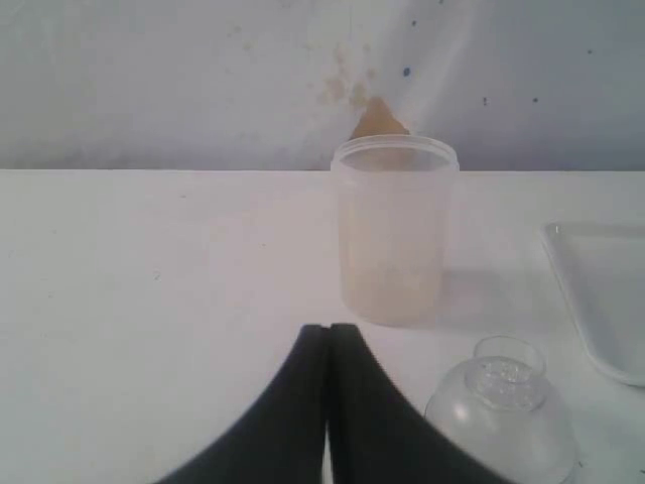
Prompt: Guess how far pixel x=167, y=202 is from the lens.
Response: 648 mm

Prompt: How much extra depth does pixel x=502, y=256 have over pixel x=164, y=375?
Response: 125 mm

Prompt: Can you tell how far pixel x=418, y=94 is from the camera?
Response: 717 mm

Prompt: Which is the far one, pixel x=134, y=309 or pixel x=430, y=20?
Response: pixel x=430, y=20

